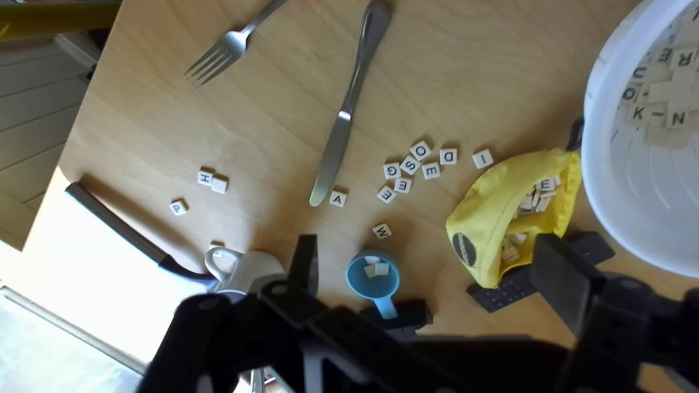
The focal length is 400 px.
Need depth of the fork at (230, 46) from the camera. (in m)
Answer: roughly 0.439 metres
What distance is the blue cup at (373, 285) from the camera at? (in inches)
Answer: roughly 21.2 inches
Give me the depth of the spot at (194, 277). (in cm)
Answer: roughly 59.5 centimetres
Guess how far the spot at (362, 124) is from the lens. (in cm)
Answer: roughly 46.3 centimetres
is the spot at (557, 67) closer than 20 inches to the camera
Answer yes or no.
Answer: yes
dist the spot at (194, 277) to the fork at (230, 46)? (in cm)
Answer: roughly 34.0 centimetres
